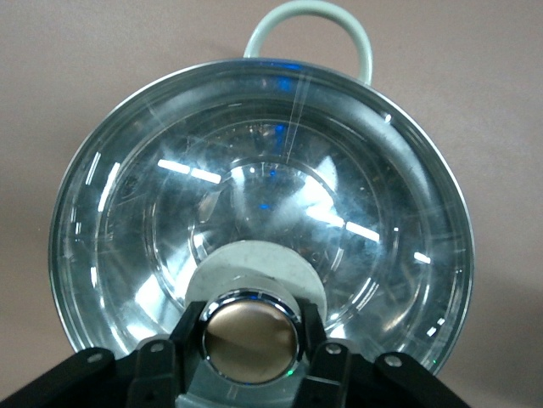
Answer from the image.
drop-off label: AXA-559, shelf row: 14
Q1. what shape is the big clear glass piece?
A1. It's round.

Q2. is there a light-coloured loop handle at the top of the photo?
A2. Yes, there is.

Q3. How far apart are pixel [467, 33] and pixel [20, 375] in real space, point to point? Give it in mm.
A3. 566 millimetres or so.

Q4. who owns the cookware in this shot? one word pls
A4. Unknown

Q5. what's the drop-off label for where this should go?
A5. The drop-off label is AXA-559.

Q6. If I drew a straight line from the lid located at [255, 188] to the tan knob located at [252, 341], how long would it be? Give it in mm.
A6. 115 millimetres

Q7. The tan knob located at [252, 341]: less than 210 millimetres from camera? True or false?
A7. True.

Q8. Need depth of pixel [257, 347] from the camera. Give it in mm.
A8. Roughly 132 millimetres from the viewpoint.

